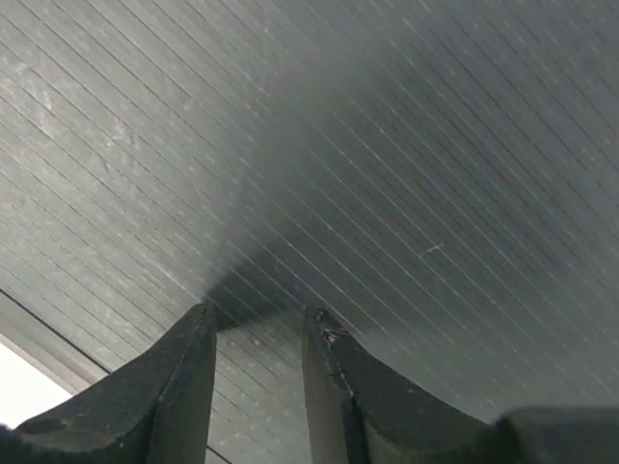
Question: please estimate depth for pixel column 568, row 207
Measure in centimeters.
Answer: Looks like 14.8 cm.

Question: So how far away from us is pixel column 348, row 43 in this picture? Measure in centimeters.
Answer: 13.3 cm or so.

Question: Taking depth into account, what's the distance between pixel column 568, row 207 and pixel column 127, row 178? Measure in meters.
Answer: 0.110 m

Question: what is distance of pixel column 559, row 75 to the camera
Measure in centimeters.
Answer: It's 13.8 cm away.

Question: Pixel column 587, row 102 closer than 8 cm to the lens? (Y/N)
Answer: N

